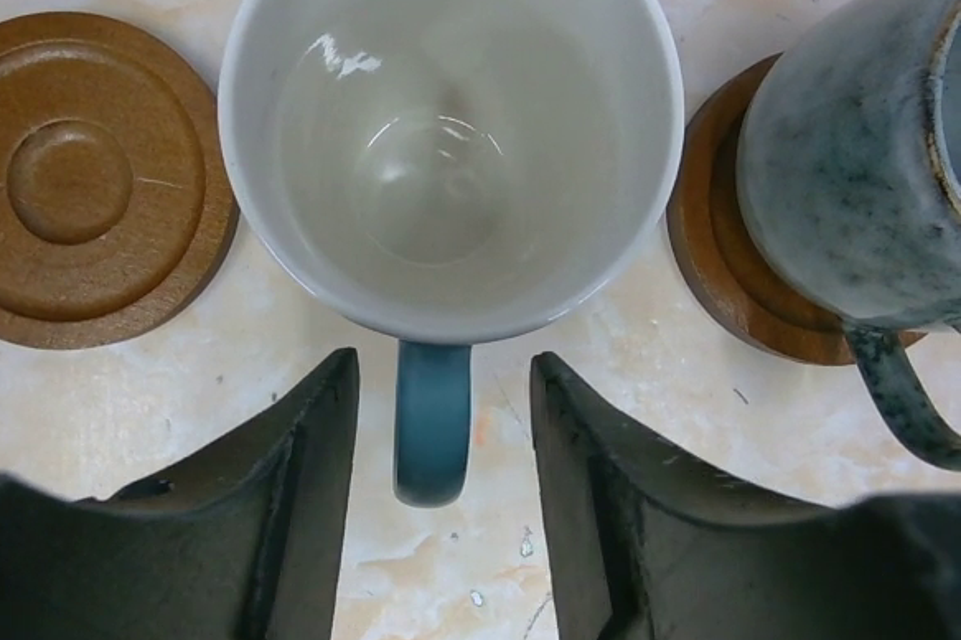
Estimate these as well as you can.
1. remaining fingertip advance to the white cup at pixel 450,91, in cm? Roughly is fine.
Around 6cm.
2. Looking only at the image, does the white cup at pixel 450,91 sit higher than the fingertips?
Yep.
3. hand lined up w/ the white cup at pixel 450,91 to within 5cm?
Yep.
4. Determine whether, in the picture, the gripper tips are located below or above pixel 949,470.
Above.
